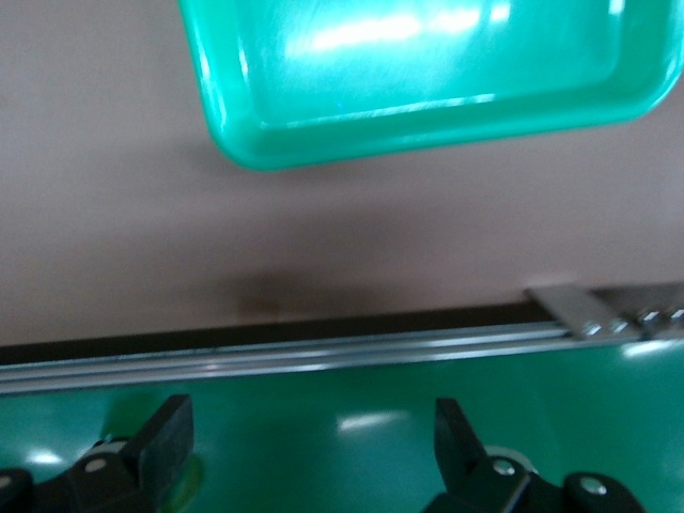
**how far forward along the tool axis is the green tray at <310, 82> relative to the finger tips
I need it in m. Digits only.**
0.094

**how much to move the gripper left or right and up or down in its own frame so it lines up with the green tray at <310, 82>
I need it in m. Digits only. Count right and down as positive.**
(-0.008, -0.152)

